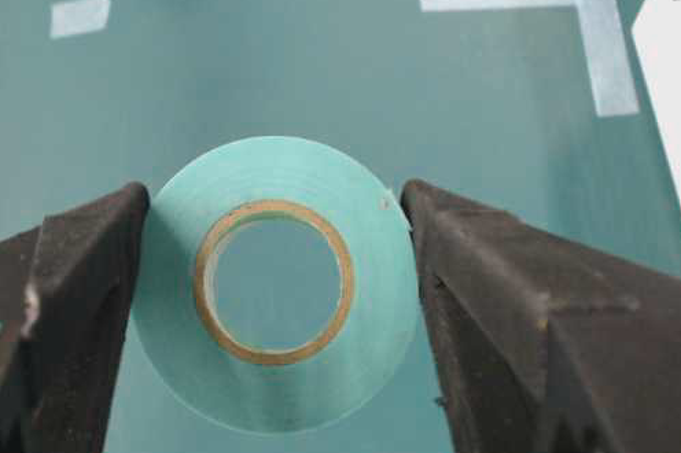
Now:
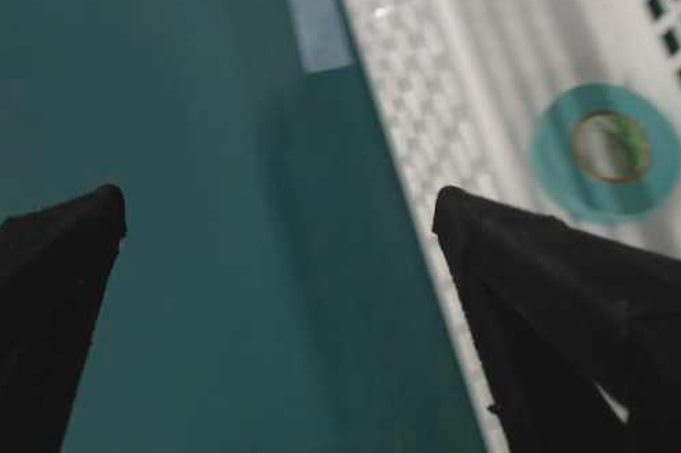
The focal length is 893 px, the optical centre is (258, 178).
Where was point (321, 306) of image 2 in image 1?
hidden
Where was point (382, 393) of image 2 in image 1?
hidden
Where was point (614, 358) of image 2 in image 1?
on the gripper
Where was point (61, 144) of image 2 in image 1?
[369, 159]
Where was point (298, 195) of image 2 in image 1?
[584, 229]
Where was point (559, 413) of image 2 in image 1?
on the gripper
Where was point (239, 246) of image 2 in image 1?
hidden
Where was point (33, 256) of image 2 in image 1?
on the gripper
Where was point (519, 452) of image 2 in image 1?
on the gripper
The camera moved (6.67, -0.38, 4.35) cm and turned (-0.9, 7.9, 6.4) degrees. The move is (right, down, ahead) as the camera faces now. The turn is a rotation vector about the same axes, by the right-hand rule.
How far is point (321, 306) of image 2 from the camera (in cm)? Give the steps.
In image 1: hidden, so can't triangulate
Depth by eye ~ 31.5 cm
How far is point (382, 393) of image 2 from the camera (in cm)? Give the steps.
In image 1: hidden, so can't triangulate
Depth by eye ~ 30.5 cm
